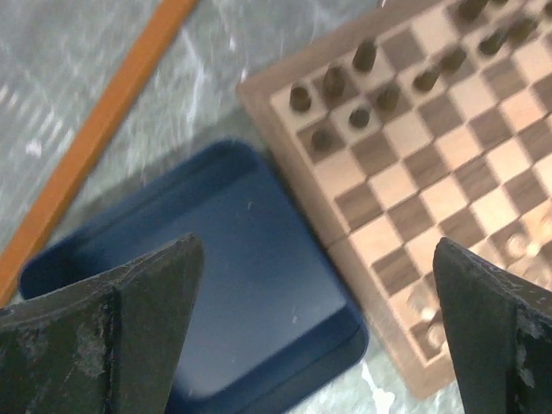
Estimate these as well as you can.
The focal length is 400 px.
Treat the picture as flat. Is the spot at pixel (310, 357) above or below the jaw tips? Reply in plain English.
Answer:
In the picture, the spot at pixel (310, 357) is below the jaw tips.
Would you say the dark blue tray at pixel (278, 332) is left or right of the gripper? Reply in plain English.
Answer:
My answer: left.
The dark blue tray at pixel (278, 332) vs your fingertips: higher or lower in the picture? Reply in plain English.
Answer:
In the picture, the dark blue tray at pixel (278, 332) appears lower than the fingertips.
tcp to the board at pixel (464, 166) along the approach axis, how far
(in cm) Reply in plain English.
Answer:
Around 13.8 cm to go.
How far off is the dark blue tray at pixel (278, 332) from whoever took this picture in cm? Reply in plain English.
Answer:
Approximately 33.0 cm.
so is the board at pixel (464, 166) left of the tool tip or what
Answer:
no
